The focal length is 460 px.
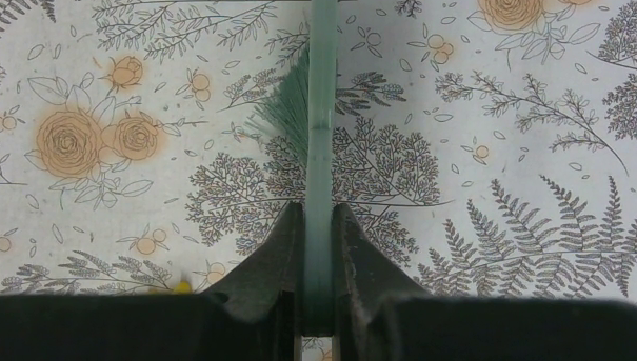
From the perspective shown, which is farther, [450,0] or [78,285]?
[78,285]

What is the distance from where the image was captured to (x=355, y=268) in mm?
92

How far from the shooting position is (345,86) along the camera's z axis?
27.0 centimetres

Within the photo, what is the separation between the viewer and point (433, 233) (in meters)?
0.283

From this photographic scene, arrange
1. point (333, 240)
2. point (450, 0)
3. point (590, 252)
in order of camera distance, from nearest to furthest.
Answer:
point (333, 240) < point (450, 0) < point (590, 252)

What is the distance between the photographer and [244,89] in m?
0.270

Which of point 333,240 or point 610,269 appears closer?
point 333,240

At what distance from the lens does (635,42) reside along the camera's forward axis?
266 mm

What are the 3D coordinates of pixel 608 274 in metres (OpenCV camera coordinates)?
(0.183, 0.059, 0.287)

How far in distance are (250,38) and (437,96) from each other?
117 mm

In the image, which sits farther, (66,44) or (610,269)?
(610,269)

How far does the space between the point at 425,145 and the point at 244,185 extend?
0.113 metres

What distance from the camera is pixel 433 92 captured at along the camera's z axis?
0.887 feet

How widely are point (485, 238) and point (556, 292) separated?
0.058 metres

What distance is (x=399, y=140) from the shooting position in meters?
0.275

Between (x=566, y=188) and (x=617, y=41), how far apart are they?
93mm

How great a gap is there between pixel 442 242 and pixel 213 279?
14.5cm

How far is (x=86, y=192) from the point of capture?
280 mm

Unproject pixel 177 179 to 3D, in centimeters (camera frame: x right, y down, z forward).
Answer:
(-8.6, -0.1, 27.9)

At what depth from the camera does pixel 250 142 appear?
0.903 ft

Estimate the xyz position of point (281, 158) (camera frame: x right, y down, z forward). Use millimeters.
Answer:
(-22, -14, 277)

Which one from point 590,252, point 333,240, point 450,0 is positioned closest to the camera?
point 333,240

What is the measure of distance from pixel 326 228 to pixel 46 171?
0.761ft
